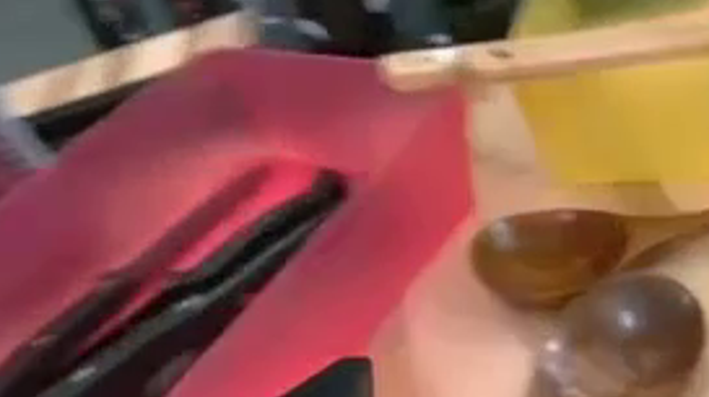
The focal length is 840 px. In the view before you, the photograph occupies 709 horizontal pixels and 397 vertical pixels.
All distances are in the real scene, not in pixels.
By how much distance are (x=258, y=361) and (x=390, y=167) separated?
9.9 centimetres

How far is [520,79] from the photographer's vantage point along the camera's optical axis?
353 millimetres

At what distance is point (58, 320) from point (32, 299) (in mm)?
19

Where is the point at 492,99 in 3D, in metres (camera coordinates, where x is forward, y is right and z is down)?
(0.494, 0.082, -0.058)

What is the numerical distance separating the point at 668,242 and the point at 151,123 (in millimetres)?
291

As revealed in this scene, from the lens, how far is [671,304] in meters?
0.295

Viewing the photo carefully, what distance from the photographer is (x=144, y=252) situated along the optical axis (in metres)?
0.474

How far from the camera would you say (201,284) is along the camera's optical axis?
415 millimetres

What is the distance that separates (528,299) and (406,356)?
57mm

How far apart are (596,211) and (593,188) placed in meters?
0.046

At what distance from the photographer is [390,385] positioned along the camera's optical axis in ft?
1.128

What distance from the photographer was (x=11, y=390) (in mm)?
408

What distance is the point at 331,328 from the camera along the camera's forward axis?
1.130 feet

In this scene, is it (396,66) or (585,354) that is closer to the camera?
(585,354)

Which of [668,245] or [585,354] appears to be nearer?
[585,354]

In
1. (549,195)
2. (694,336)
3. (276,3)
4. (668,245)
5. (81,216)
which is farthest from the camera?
(276,3)

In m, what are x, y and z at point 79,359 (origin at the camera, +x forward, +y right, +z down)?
(0.417, -0.127, 0.076)

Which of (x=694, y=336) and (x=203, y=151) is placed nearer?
(x=694, y=336)

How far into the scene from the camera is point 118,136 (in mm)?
478

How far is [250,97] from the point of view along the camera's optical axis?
0.512 m

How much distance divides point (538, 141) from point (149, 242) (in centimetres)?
22.3

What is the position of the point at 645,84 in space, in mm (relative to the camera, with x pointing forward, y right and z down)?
(361, 129, -51)

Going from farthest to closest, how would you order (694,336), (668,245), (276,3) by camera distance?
(276,3), (668,245), (694,336)
